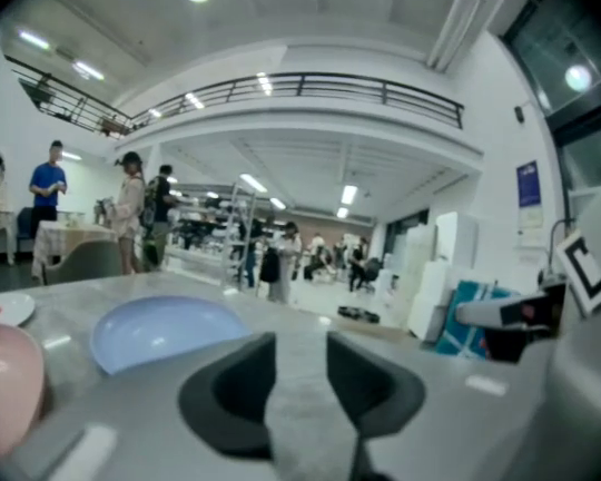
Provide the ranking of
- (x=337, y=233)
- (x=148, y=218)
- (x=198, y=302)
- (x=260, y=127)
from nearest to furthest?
(x=198, y=302)
(x=148, y=218)
(x=260, y=127)
(x=337, y=233)

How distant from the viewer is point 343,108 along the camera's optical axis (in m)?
1.782

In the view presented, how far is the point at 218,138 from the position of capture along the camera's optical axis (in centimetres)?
237.7

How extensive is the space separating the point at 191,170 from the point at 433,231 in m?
5.588

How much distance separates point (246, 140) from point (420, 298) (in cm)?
394.8

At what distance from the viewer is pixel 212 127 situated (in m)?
2.204

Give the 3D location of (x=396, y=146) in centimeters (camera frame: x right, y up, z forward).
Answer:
(118.6, 118.4, 179.0)

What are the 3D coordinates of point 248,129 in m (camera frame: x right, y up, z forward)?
(-0.720, 1.569, 2.096)

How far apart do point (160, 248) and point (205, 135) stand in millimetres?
1913

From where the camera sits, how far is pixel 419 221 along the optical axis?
380.2 centimetres

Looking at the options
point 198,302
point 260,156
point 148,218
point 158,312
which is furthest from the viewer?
point 260,156

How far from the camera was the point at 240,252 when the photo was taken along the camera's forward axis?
9.338ft

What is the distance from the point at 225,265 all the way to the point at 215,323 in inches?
87.79

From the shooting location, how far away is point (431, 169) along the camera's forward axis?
247.0 cm

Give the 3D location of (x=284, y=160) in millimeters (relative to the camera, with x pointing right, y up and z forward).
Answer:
(-350, 1752, 3512)

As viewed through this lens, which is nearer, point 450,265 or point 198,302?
point 198,302

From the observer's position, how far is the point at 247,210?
281.4cm

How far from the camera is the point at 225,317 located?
11.70 inches

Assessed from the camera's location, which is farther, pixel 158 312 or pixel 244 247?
pixel 244 247

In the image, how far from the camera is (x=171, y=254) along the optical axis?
96.96 inches

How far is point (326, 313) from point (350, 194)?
2724 millimetres

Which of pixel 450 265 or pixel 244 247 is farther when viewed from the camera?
pixel 244 247

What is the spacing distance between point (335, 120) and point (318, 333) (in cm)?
232.4
